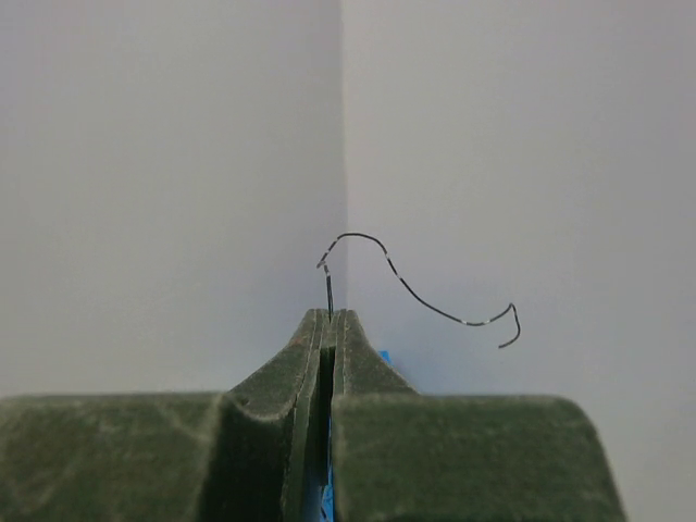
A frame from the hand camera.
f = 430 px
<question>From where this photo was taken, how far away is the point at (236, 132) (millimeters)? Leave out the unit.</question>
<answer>509</answer>
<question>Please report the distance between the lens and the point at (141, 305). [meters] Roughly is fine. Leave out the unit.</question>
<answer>0.53</answer>
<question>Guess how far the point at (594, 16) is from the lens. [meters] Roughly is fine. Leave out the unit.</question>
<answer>0.35</answer>
